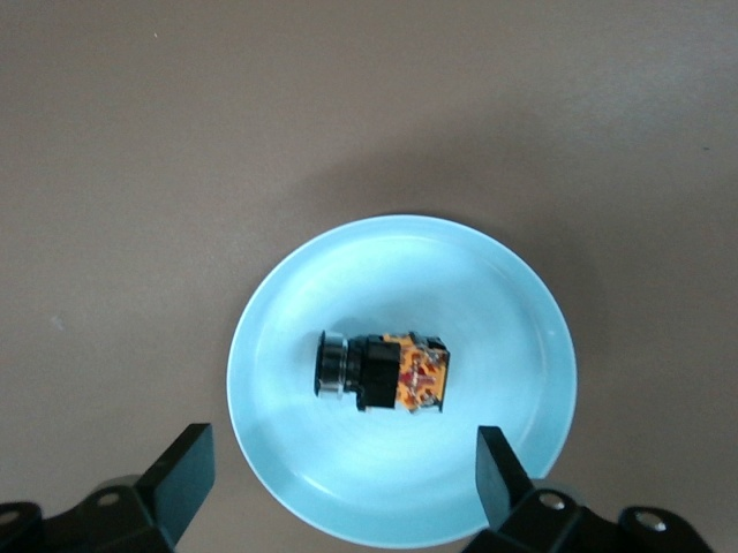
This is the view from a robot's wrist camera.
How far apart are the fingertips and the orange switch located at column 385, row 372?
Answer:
~6.3 cm.
